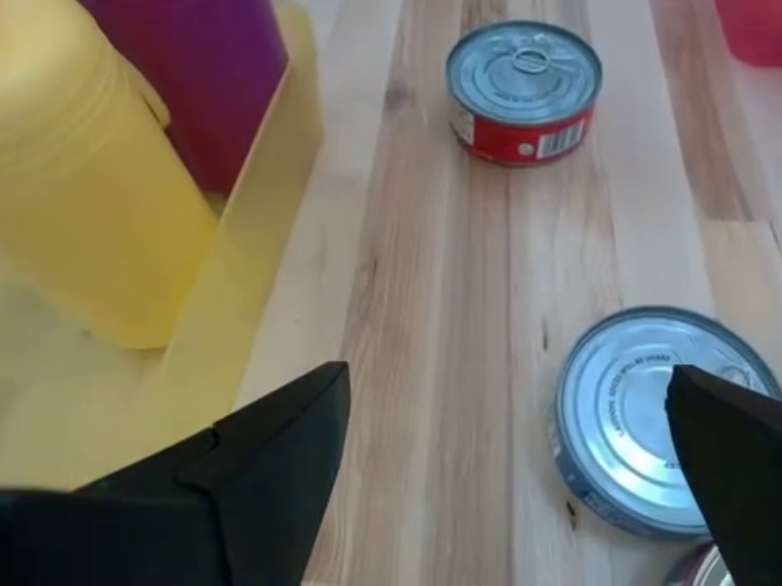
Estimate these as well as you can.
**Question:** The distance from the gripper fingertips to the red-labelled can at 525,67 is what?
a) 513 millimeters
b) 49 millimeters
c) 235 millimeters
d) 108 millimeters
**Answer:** c) 235 millimeters

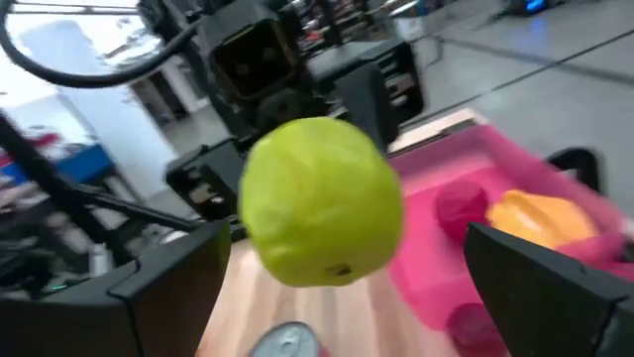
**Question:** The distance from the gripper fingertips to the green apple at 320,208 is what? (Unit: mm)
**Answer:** 13 millimeters.

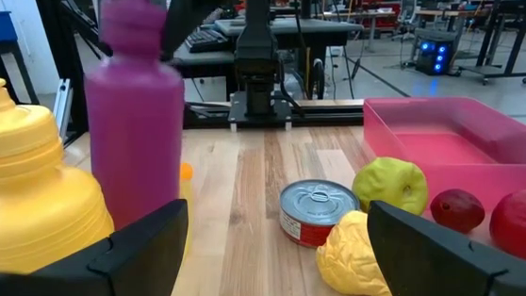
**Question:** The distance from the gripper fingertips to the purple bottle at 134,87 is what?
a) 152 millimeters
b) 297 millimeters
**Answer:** a) 152 millimeters

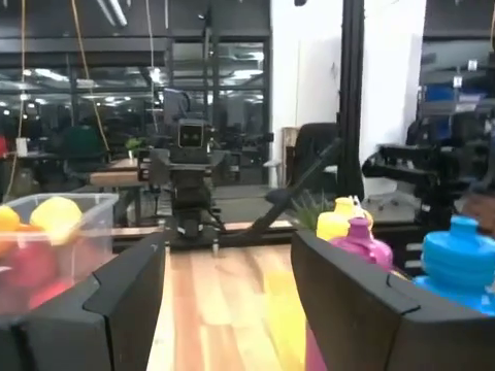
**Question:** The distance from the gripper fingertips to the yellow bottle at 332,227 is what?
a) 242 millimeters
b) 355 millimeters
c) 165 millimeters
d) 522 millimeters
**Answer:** a) 242 millimeters

